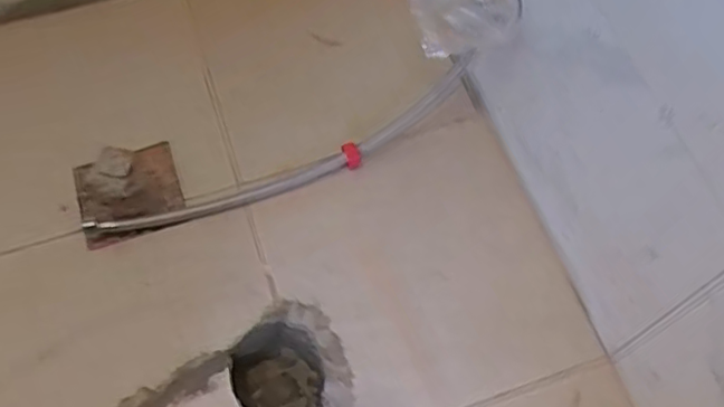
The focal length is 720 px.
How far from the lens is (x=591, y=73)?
56.2 centimetres

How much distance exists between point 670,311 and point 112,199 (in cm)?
53.6

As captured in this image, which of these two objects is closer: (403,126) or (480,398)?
(480,398)

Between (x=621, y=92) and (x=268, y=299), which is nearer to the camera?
(x=621, y=92)

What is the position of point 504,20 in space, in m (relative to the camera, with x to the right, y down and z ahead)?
(0.129, -0.165, 0.648)

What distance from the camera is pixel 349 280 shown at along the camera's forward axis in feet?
2.446

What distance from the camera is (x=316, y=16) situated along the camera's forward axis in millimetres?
911

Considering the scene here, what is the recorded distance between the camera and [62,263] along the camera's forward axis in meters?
0.767

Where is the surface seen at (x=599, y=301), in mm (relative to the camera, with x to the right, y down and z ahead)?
(221, 91, 670)

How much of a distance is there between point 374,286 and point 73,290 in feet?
1.048

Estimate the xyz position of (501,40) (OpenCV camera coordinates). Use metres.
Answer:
(0.129, -0.150, 0.664)

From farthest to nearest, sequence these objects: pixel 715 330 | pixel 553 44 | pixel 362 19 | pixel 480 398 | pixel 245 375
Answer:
pixel 362 19, pixel 245 375, pixel 480 398, pixel 553 44, pixel 715 330

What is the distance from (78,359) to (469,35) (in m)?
0.503

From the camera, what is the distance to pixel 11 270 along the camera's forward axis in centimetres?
77.4

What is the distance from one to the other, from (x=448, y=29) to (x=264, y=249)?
0.293 meters

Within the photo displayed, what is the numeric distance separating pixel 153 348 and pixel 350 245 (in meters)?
0.226

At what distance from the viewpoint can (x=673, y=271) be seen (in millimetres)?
536

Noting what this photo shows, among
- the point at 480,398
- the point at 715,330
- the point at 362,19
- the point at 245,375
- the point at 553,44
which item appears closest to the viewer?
the point at 715,330

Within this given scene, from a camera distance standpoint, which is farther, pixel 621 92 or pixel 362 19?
pixel 362 19

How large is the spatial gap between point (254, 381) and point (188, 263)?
14.2 centimetres

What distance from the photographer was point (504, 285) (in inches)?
28.82

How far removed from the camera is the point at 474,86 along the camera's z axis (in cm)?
74.1

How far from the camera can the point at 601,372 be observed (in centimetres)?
68.0
